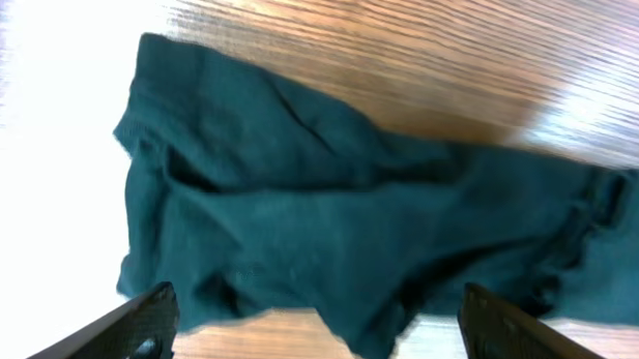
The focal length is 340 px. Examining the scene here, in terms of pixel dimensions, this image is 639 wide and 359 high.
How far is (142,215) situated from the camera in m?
0.167

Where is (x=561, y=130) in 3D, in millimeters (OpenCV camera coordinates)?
(147, -30, 202)

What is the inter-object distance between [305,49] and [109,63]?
8.9 cm

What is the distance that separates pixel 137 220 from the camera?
16.7cm

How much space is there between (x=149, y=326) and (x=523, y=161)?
204mm

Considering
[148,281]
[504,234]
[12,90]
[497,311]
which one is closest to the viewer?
[497,311]

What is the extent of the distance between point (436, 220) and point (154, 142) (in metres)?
0.155

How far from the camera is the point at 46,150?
157mm

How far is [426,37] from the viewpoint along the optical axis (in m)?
0.170

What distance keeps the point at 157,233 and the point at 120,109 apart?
0.208 ft

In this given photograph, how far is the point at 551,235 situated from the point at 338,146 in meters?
0.154

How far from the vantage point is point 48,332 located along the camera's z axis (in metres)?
0.188

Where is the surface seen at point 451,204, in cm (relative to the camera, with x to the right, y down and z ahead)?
(7.5, 1.4, 19.2)

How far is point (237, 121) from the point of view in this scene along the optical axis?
0.540ft

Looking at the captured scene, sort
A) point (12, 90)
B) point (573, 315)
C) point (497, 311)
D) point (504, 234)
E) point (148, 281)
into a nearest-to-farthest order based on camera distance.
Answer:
point (497, 311), point (12, 90), point (148, 281), point (504, 234), point (573, 315)

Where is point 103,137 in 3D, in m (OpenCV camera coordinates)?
(-0.103, -0.020, 0.160)

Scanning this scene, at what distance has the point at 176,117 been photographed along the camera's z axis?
0.517 feet

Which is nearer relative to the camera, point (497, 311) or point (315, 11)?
point (497, 311)

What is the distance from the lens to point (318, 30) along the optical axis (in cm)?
16.1

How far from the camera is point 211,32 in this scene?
6.04 inches

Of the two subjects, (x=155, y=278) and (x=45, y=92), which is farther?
(x=155, y=278)

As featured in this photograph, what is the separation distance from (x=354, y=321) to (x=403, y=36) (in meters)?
0.158

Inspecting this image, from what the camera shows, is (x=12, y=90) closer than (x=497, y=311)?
No
